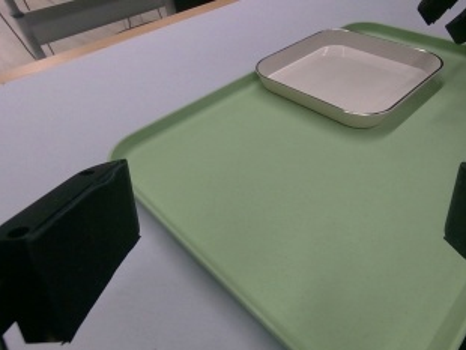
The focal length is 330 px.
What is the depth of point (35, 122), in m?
0.325
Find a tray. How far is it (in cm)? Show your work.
Pixel: (347, 72)
Edge pixels: (270, 55), (409, 94)
Size in the image = √((409 − 270)² + (94 − 55)²) = 144 px
Physical size ≈ 15.0 cm
Distance from the camera = focal length × physical size ÷ size in the image = 330 × 15.0 ÷ 144 = 34.4 cm
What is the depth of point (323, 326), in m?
0.166
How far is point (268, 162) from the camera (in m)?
0.259
